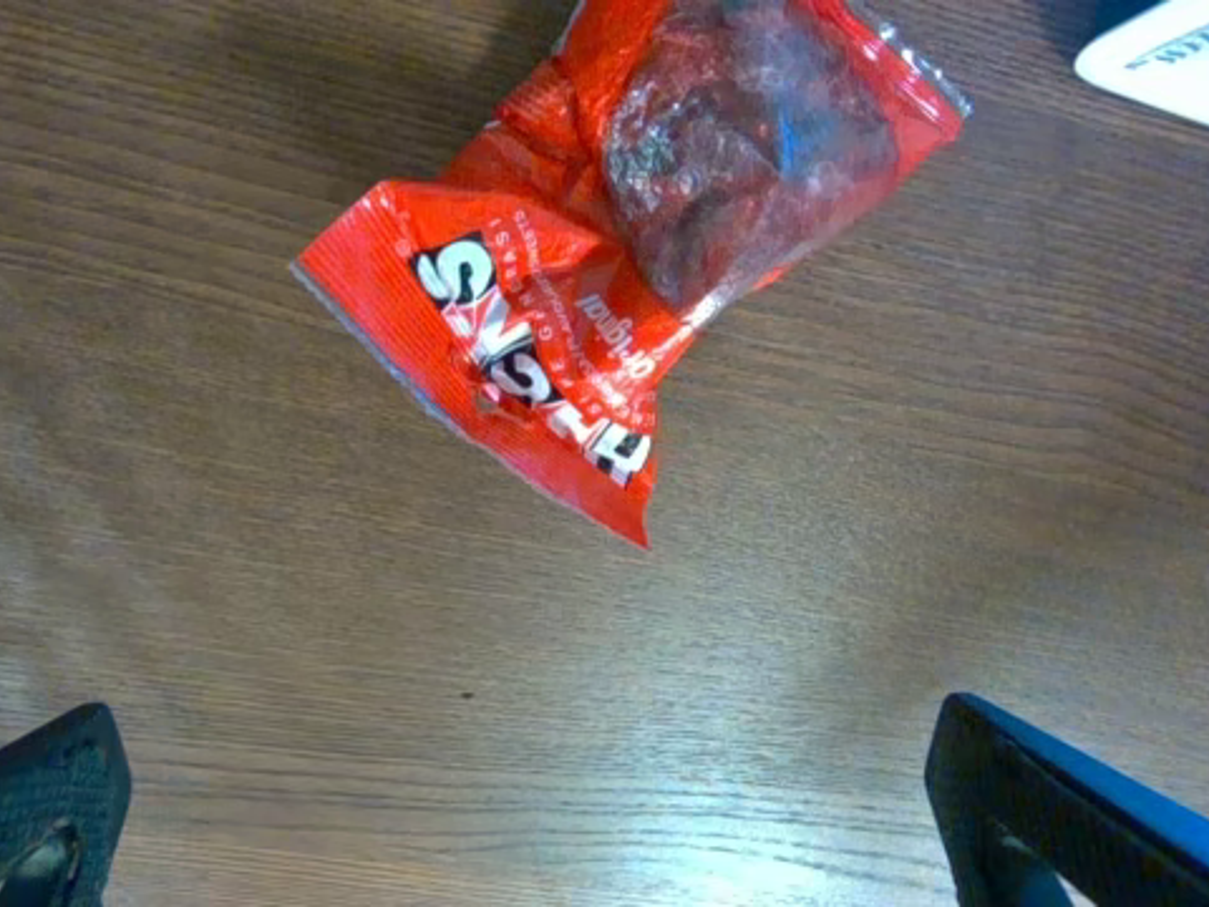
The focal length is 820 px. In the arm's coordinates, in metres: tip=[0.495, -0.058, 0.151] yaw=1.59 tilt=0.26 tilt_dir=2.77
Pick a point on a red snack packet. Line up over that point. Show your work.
Red snack packet: pixel (724, 122)
Going straight down, the gripper lands at: (479, 455)
Offset right in the picture ≈ 0.057 m
Offset up in the picture ≈ 0.089 m
Picture right, in the arm's axes = (cos(yaw), sin(yaw)) = (cos(1.59), sin(1.59)) = (-0.019, 1.000)
Picture up, in the arm's axes = (-sin(yaw), cos(yaw)) = (-1.000, -0.019)
Move = offset right · picture right + offset up · picture up = 0.057 · (-0.019, 1.000) + 0.089 · (-1.000, -0.019) = (-0.090, 0.055) m
Target = tip + move = (0.495, -0.058) + (-0.090, 0.055) = (0.405, -0.003) m
Distance to move = √((-0.090)² + 0.055²) = 0.105 m
Lined up before moving (within 0.02 m)? 0.105 ≥ 0.02, so no
